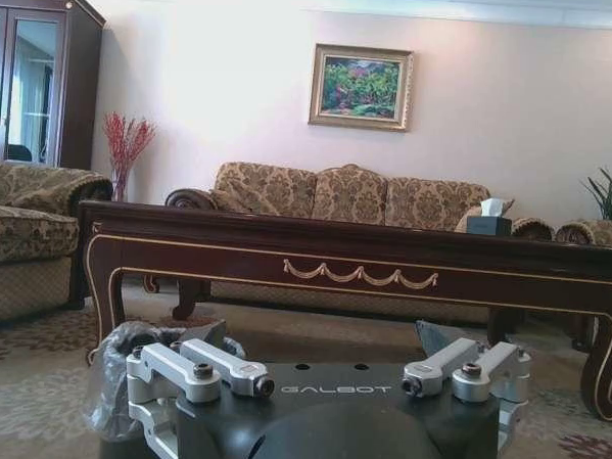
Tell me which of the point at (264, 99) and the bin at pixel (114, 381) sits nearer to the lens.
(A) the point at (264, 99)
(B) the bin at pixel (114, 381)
(B)

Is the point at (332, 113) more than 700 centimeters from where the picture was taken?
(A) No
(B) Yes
(A)

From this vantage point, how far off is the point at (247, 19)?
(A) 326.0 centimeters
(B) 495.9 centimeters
(A)

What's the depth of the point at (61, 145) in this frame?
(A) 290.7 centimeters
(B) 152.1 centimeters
(A)

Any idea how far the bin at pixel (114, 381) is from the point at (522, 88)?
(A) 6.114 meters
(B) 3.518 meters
(B)

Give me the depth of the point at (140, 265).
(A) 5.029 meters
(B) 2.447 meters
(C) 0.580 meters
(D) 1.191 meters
(D)

